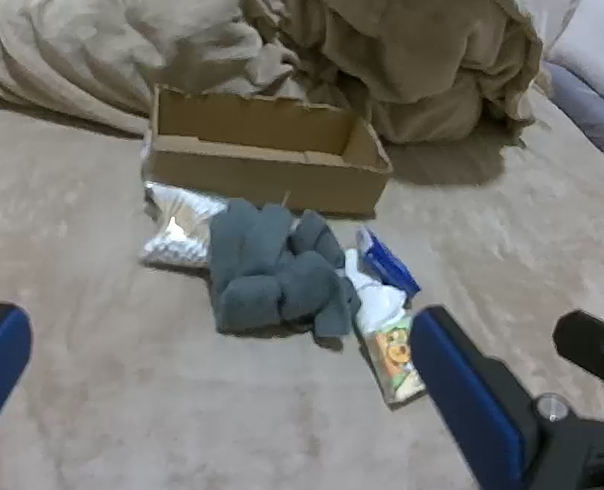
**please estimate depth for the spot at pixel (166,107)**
19.1 in

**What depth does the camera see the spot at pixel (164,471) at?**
10.7 in

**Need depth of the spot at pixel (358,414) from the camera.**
13.8 in

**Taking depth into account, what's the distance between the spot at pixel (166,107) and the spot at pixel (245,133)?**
4.0 in

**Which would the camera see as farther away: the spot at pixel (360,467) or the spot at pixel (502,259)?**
The spot at pixel (502,259)

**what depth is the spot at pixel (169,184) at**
16.7 in

